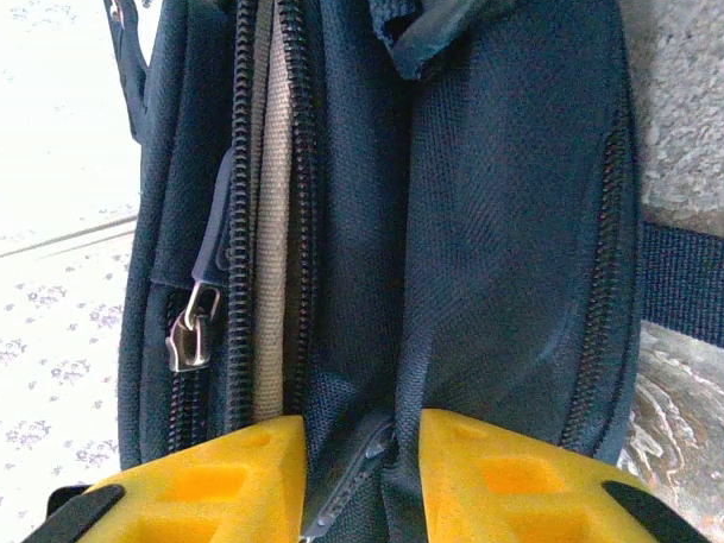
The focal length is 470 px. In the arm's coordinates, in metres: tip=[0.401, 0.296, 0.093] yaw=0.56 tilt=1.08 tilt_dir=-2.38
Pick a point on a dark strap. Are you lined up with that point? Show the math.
Dark strap: pixel (690, 265)
Where the gripper would land if it went straight down: (362, 435)
Gap right in the picture ≈ 0.014 m
Gap up in the picture ≈ 0.026 m
Picture right, in the arm's axes = (cos(yaw), sin(yaw)) = (cos(0.56), sin(0.56)) = (0.847, 0.531)
Picture up, in the arm's axes = (-sin(yaw), cos(yaw)) = (-0.531, 0.847)
Move = gap right × picture right + gap up × picture up = 0.014 × (0.847, 0.531) + 0.026 × (-0.531, 0.847) = (-0.002, 0.029) m
Goal = tip + move = (0.401, 0.296) + (-0.002, 0.029) = (0.399, 0.325) m
Length of the move = √((-0.002)² + 0.029²) = 0.029 m
Lined up (within 0.02 m)? 0.029 ≥ 0.02, so no
